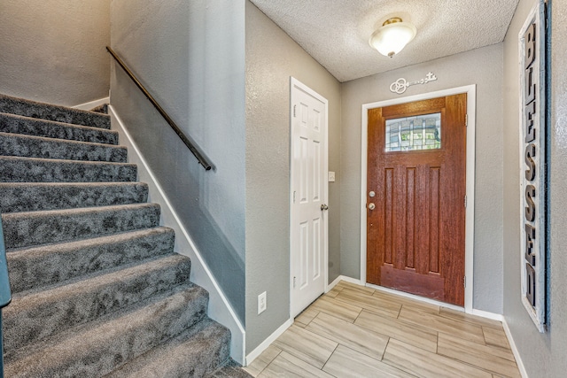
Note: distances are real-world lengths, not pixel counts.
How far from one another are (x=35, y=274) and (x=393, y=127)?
298cm

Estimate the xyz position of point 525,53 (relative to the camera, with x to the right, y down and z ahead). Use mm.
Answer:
(1354, -757, 1376)

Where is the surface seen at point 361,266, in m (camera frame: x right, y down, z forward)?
(0.87, 0.86, 2.74)

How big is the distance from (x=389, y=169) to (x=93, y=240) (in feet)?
8.56

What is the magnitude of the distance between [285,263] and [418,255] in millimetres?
1388

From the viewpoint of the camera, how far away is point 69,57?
3012 mm

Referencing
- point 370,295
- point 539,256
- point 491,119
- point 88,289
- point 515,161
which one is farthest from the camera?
point 370,295

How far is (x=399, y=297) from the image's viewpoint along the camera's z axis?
249cm

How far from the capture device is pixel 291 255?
6.70 feet

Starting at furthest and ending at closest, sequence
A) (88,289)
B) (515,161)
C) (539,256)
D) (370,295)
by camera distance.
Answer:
(370,295) → (515,161) → (88,289) → (539,256)

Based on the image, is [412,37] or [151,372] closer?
[151,372]

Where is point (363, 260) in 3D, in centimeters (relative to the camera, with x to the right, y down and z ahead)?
(89, 80, 274)

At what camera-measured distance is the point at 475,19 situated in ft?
5.79

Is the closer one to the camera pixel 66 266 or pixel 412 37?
pixel 66 266

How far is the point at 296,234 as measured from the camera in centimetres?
211

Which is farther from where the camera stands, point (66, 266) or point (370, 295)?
point (370, 295)

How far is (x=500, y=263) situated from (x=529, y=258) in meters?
0.94

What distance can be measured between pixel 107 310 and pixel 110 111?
7.30 ft

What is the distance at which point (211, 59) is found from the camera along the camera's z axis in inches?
69.4

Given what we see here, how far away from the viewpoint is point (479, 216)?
214 cm

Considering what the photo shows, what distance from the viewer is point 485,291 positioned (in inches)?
83.7

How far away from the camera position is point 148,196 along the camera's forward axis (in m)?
2.26

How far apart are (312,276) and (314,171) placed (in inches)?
39.8
